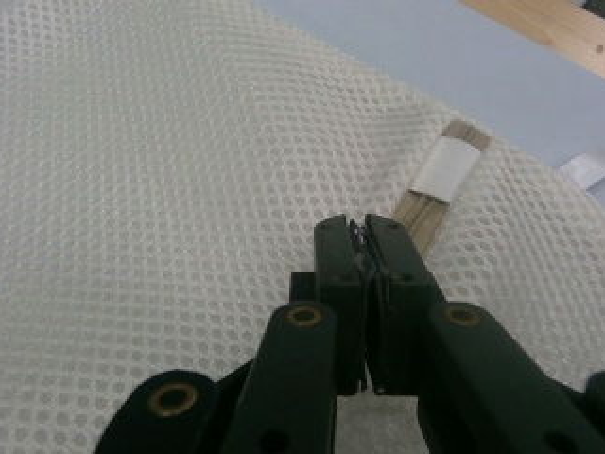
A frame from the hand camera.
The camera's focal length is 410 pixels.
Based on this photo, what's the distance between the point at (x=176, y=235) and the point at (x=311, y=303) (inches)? about 2.4 in
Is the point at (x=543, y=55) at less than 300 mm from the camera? yes
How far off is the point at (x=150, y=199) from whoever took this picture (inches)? about 5.0 in
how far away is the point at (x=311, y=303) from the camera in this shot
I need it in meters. about 0.075 m
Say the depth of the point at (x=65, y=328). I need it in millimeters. about 109 mm
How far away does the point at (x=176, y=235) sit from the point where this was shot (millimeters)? about 122 mm
